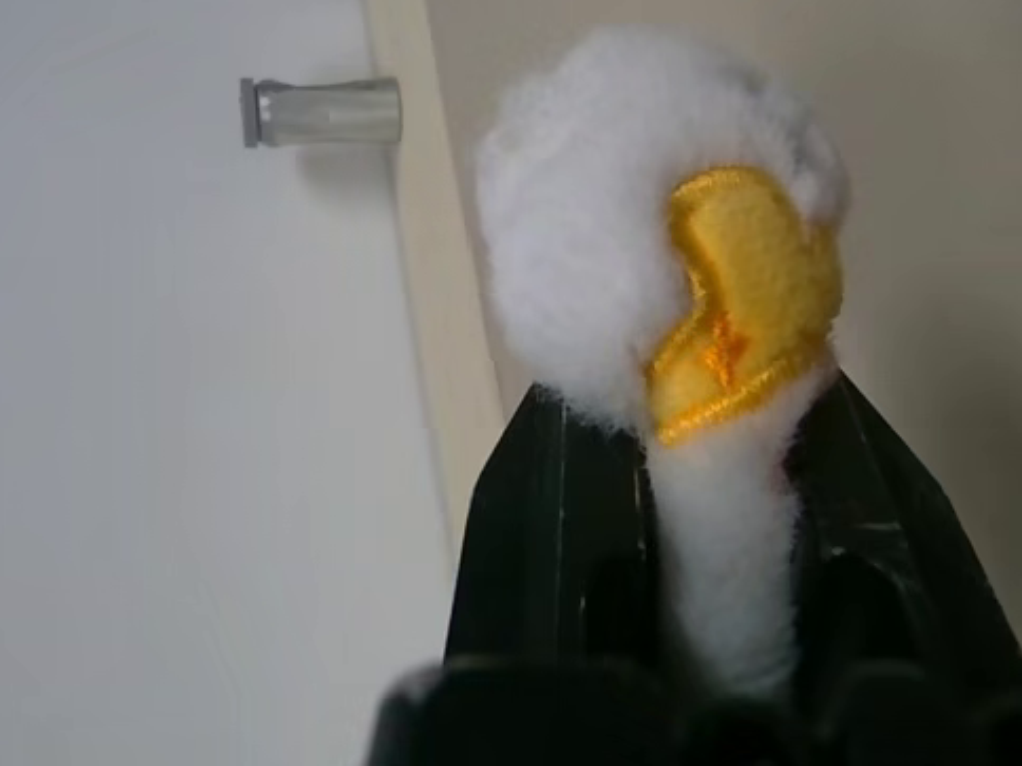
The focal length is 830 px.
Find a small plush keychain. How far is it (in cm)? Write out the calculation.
Pixel: (661, 195)
Opposite edges: (519, 354), (835, 370)
Span in pixels = √((835 − 519)² + (370 − 354)²) = 316 px
Actual span ≈ 2.6 cm
Distance from the camera = focal length × actual span / span in pixels = 830 × 2.6 / 316 = 6.8 cm
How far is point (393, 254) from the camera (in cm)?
68.6
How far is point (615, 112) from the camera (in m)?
0.068
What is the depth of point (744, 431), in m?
0.063
